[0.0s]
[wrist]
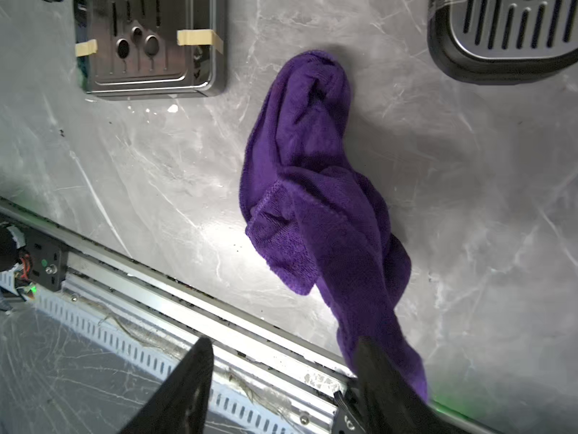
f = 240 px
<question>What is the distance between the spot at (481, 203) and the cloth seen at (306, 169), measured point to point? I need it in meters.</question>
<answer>About 0.158 meters.</answer>
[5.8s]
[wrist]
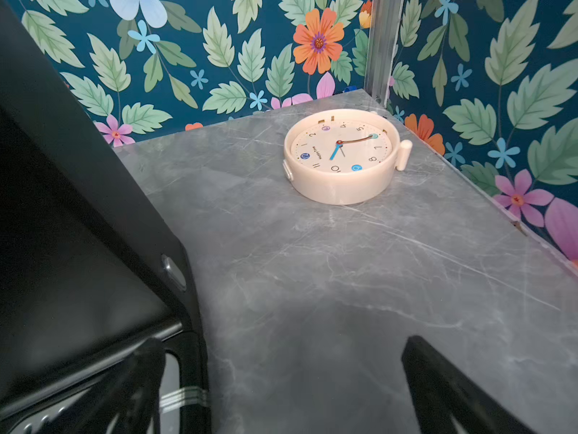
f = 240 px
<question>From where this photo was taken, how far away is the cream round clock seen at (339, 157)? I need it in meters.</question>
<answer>About 0.262 meters.</answer>
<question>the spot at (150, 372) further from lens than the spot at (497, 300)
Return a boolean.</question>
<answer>false</answer>
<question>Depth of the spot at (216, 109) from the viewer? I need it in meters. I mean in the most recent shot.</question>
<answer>It's about 0.410 meters away.</answer>
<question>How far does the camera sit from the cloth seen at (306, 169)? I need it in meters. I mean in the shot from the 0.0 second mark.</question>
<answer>Estimated at 0.194 meters.</answer>
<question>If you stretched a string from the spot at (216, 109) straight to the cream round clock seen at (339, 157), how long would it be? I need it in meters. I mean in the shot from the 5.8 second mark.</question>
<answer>Close to 0.260 meters.</answer>
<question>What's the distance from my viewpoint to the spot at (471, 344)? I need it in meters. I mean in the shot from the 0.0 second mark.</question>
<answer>Looks like 0.239 meters.</answer>
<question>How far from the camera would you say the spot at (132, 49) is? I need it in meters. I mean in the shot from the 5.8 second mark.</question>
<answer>Around 0.331 meters.</answer>
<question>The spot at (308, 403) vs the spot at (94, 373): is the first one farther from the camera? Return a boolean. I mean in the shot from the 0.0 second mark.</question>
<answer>false</answer>
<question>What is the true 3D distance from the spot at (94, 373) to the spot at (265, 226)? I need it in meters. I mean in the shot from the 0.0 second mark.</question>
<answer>That's roughly 0.371 meters.</answer>
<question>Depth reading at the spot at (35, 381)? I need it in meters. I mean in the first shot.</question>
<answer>Roughly 0.392 meters from the viewpoint.</answer>
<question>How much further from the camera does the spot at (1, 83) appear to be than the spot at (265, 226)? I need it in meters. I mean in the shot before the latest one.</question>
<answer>0.113 meters.</answer>
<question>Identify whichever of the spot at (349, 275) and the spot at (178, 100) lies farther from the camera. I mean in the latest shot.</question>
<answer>I'd go with the spot at (178, 100).</answer>
